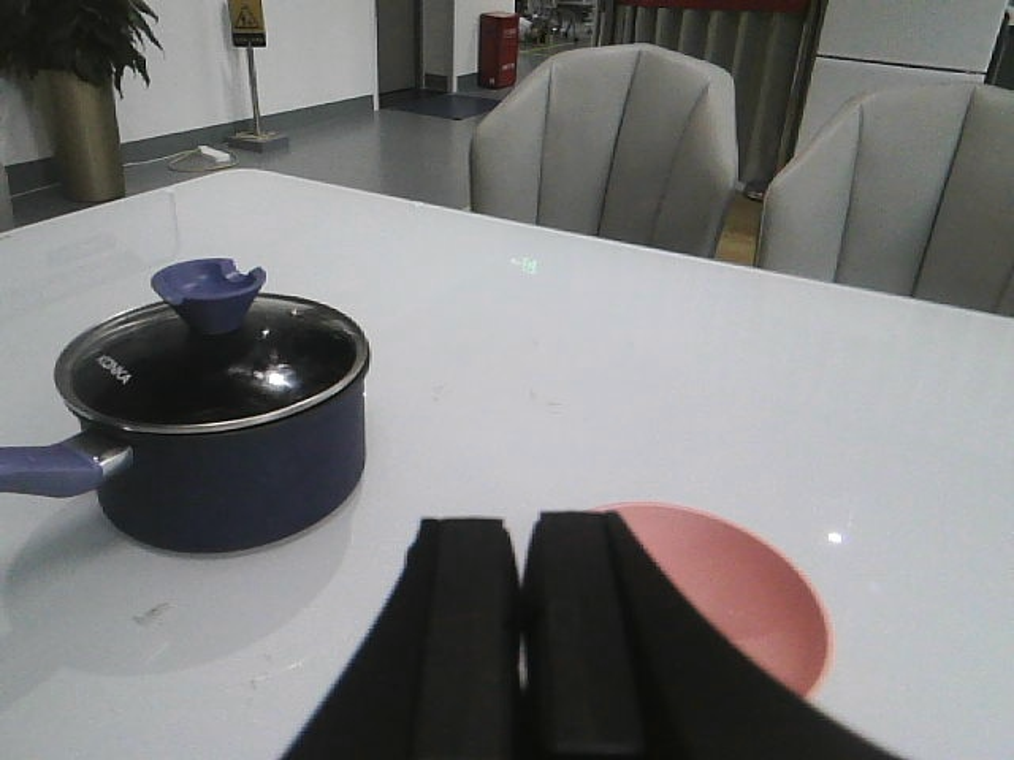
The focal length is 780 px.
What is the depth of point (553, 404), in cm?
60.4
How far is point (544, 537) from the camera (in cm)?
10.5
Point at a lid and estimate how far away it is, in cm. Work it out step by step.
Position in the image: (146, 372)
Edges: (63, 398), (357, 327)
Size in pixels = √((357 - 63)² + (398 - 327)²) = 302 px
True size ≈ 16.8 cm
Depth = focal length · true size / size in pixels = 780 · 16.8 / 302 = 43.4 cm
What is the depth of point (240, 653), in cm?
38.3
